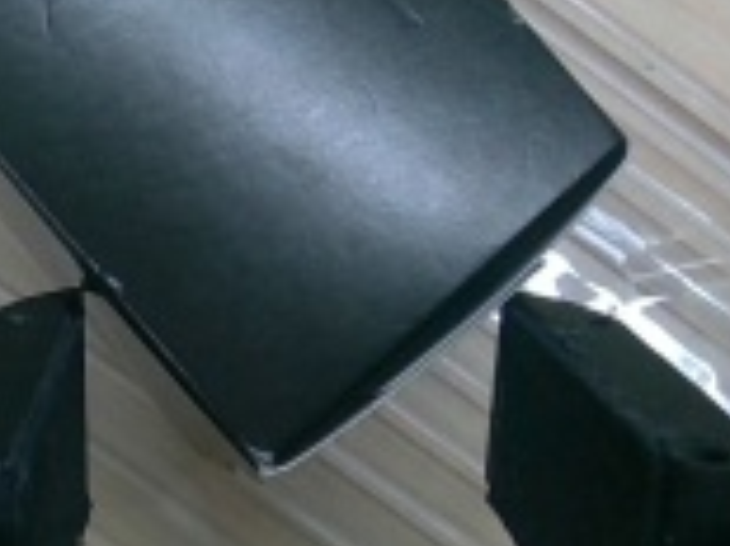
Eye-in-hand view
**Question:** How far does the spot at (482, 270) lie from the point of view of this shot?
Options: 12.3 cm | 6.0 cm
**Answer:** 12.3 cm

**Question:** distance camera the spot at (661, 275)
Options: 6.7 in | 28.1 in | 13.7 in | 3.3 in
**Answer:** 6.7 in

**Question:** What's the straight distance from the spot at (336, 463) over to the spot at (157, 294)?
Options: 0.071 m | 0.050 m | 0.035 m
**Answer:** 0.050 m

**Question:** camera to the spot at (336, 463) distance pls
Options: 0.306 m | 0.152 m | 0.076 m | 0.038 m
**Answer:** 0.152 m

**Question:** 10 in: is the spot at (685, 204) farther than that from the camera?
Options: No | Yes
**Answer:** No

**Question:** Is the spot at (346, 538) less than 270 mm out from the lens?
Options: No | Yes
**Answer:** Yes

